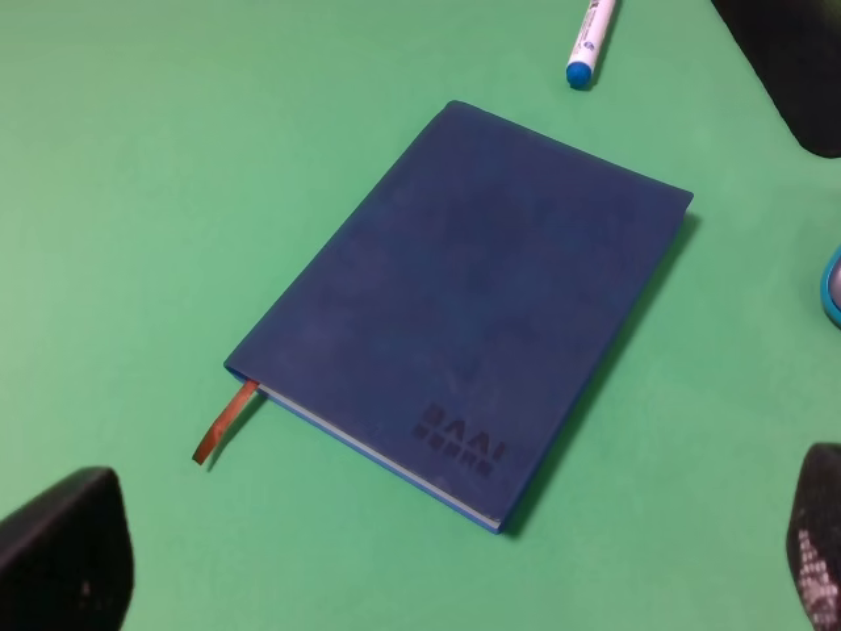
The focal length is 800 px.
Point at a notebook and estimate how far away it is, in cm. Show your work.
Position in the image: (460, 317)
Edges: (318, 254), (574, 404)
Span in pixels = √((574 − 318)² + (404 − 254)²) = 297 px
Physical span ≈ 15.3 cm
Depth = focal length × physical span ÷ span in pixels = 800 × 15.3 ÷ 297 = 41.2 cm
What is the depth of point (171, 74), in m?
0.51
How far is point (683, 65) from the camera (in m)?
0.51
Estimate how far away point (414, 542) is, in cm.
34.9
